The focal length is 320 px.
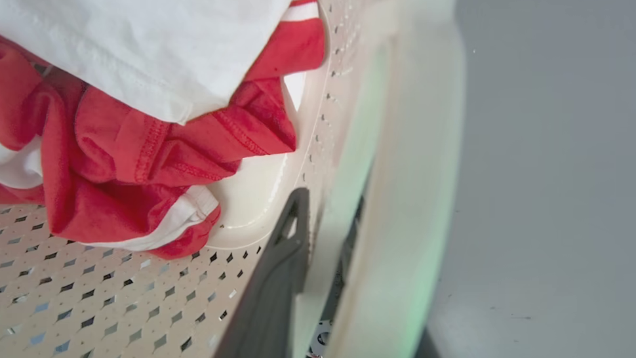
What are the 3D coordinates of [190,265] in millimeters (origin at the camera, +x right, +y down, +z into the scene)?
(-87, 59, 220)

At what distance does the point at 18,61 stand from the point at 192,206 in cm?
10.8

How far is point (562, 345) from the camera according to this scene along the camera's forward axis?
52.6cm

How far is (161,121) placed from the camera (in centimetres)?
17.3

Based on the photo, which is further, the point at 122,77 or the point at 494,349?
the point at 494,349

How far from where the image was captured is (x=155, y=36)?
0.163 meters

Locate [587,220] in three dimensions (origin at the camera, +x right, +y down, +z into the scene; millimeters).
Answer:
(386, 60, 452)

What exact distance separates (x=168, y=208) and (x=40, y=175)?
0.222ft

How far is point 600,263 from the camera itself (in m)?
0.471

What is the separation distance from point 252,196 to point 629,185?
0.514m

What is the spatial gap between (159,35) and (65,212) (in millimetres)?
105

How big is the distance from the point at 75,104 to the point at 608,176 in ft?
1.917

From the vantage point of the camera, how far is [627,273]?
0.473 meters

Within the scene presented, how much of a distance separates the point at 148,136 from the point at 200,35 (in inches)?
2.36

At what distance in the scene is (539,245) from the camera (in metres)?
0.468

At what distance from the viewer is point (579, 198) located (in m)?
0.440

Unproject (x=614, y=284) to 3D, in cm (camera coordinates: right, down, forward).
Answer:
(45.7, 16.3, 48.0)

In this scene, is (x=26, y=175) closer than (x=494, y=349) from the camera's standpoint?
Yes

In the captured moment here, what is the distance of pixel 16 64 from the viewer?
0.147 m

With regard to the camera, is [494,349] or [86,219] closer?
[86,219]

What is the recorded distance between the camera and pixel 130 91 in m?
0.162

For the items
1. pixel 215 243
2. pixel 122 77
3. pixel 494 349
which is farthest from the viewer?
pixel 494 349

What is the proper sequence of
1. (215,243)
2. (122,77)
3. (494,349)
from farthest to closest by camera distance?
1. (494,349)
2. (215,243)
3. (122,77)
